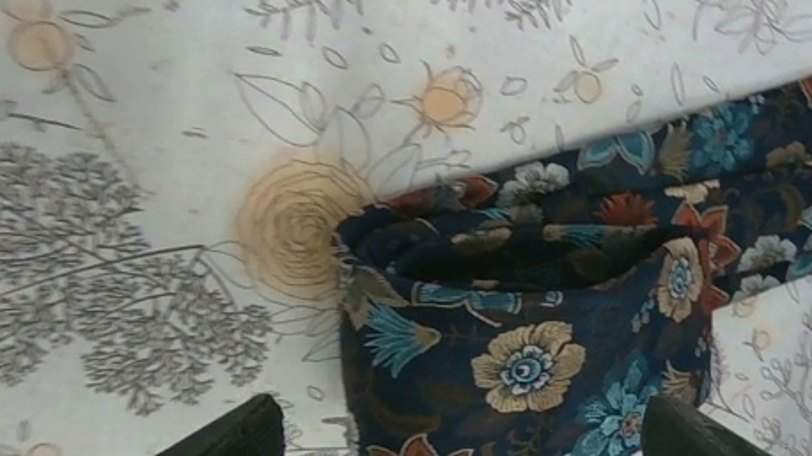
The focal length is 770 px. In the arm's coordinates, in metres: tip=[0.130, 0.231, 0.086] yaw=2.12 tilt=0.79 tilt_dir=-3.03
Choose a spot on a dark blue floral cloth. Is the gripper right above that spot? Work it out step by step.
Dark blue floral cloth: at (486, 394)
Spot straight below the gripper: (417, 382)
Gap right in the picture ≈ 0.015 m
Gap up in the picture ≈ -0.004 m
Picture right, in the arm's axes = (cos(yaw), sin(yaw)) = (cos(2.12), sin(2.12)) = (-0.522, 0.853)
Picture up, in the arm's axes = (-sin(yaw), cos(yaw)) = (-0.853, -0.522)
Move = gap right * picture right + gap up * picture up = 0.015 * (-0.522, 0.853) + (-0.004) * (-0.853, -0.522) = (-0.004, 0.015) m
Goal = tip + move = (0.130, 0.231) + (-0.004, 0.015) = (0.126, 0.246) m
Distance to move = sqrt((-0.004)^2 + 0.015^2) = 0.016 m
Lined up (within 0.02 m)? 0.016 < 0.02, so yes
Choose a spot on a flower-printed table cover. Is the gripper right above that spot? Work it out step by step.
Flower-printed table cover: at (73, 96)
Spot straight below the gripper: (417, 382)
Gap right in the picture ≈ -0.069 m
Gap up in the picture ≈ 0.067 m
Picture right, in the arm's axes = (cos(yaw), sin(yaw)) = (cos(2.12), sin(2.12)) = (-0.522, 0.853)
Picture up, in the arm's axes = (-sin(yaw), cos(yaw)) = (-0.853, -0.522)
Move = gap right * picture right + gap up * picture up = -0.069 * (-0.522, 0.853) + 0.067 * (-0.853, -0.522) = (-0.021, -0.094) m
Goal = tip + move = (0.130, 0.231) + (-0.021, -0.094) = (0.109, 0.137) m
Distance to move = sqrt((-0.021)^2 + (-0.094)^2) = 0.096 m
Lined up (within 0.02 m)? 0.096 >= 0.02, so no
